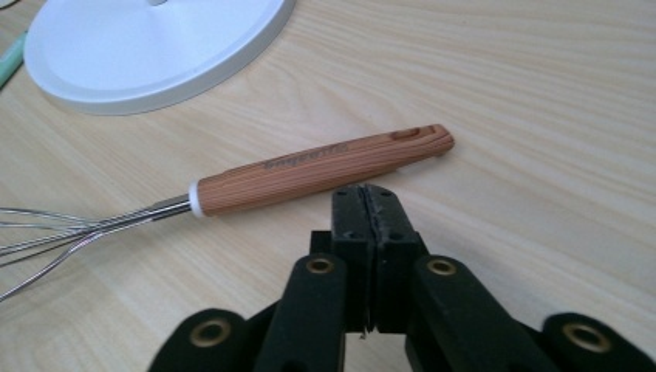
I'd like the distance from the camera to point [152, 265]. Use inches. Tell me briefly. Point [152, 265] sits about 6.3 inches away.
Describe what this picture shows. A whisk with a brown wood-grained handle lies on a pale surface near a round white object, with a black gripper in the foreground.
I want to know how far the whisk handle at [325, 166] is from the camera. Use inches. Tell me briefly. 6.0 inches.
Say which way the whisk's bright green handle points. The handle is brown, not green; it points right.
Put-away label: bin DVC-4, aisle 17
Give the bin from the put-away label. The bin is DVC-4.
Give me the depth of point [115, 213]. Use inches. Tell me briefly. 7.0 inches.
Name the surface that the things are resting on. A pale wood-grain tabletop
